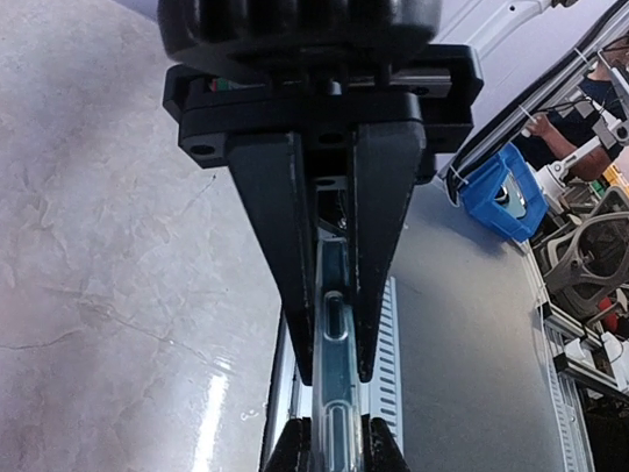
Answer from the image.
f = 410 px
* **camera depth of the spot at pixel (493, 116) (cm):** 66.2
* **camera range to the spot at pixel (56, 47) (cm):** 36.8
* **far object the spot at pixel (248, 407) vs the spot at pixel (23, 380):** spot at pixel (248, 407)
* **the spot at pixel (248, 407) to the spot at pixel (56, 47) straight line (cm):** 42.5
* **Euclidean distance the spot at pixel (217, 459) to the spot at pixel (493, 116) (cm):** 67.2
* **d(the spot at pixel (577, 254), the spot at pixel (302, 145)) (cm):** 221.7
* **farther of the spot at pixel (217, 459) and the spot at pixel (302, 145):** spot at pixel (217, 459)
* **the spot at pixel (577, 254) range from camera (cm):** 184.8
